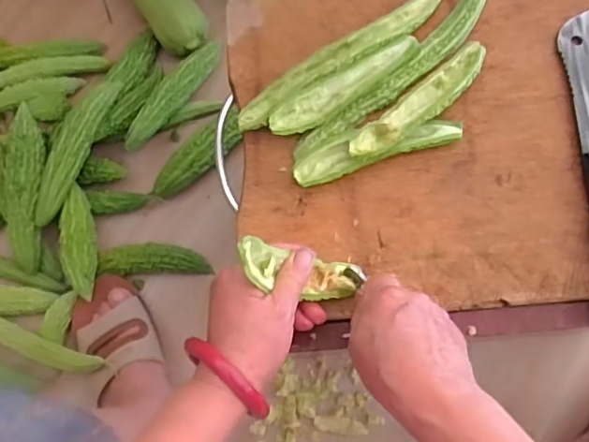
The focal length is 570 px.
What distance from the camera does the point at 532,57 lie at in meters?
0.483

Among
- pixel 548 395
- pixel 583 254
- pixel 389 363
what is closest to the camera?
pixel 389 363

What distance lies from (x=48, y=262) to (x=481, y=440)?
1.831ft

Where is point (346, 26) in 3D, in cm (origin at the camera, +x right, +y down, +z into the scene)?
(4.6, -17.2, 50.6)

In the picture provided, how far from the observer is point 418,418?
33.8cm

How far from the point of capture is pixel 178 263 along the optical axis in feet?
2.251

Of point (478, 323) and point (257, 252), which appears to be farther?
point (478, 323)

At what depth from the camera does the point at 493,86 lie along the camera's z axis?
480 millimetres

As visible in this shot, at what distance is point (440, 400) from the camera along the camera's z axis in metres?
0.334

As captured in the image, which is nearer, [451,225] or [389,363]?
[389,363]

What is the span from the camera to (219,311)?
15.29 inches

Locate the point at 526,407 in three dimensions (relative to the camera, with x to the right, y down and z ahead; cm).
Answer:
(26.3, 21.1, 64.7)

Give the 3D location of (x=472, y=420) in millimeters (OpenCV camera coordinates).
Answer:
(102, 114, 326)

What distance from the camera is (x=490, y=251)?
17.68 inches

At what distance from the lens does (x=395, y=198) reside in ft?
1.523

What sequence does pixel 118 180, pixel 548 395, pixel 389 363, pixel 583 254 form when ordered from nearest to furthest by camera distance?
pixel 389 363
pixel 583 254
pixel 548 395
pixel 118 180

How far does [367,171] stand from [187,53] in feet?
1.253

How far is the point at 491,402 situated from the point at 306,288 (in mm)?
147

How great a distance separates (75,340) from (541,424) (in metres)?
0.546

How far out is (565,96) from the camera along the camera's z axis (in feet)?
1.549

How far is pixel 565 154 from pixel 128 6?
61.1cm

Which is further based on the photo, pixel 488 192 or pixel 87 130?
pixel 87 130

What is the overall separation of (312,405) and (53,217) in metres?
0.372
